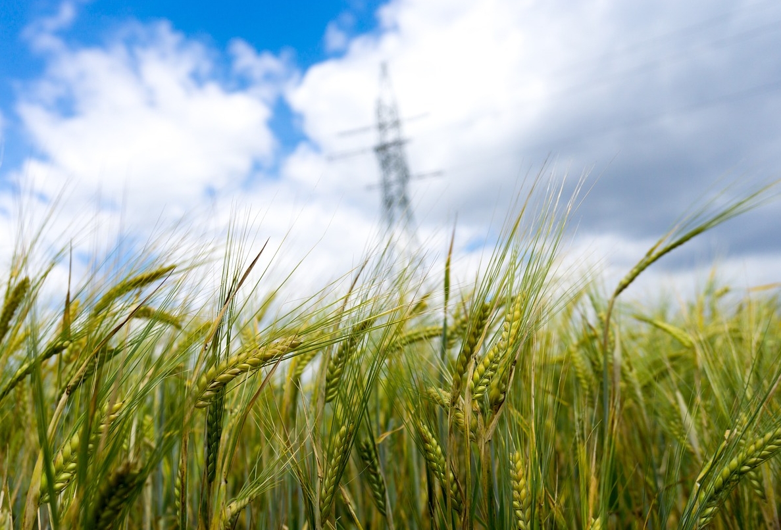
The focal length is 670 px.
### Estimate how far from the lens the green barley ear at (x=497, y=351) is. Reply in plain English.
Somewhere near 17.3 in.

### what is distance between the point at (x=185, y=307) and the green barley ear at (x=497, y=351)
Reply in plain English.
I'd say 9.1 in.

### Depth of the point at (x=497, y=363) from the viewer? Reply in plain English.
The camera is 17.1 in from the point at (x=497, y=363).

